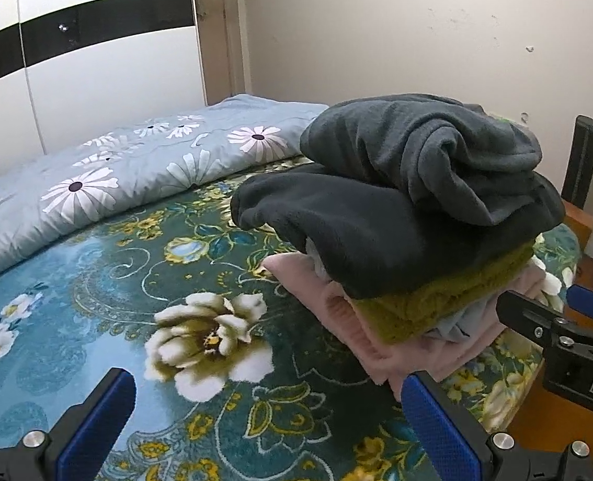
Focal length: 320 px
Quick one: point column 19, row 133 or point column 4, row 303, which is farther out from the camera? point column 19, row 133
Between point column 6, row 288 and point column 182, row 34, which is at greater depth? point column 182, row 34
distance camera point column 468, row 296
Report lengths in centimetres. 27.2
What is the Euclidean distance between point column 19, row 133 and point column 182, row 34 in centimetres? 111.4
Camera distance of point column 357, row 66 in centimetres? 221.5
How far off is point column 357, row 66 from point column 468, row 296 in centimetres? 242.7
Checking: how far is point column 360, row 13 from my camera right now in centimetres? 194.7
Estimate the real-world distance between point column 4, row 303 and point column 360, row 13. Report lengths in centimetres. 260.6
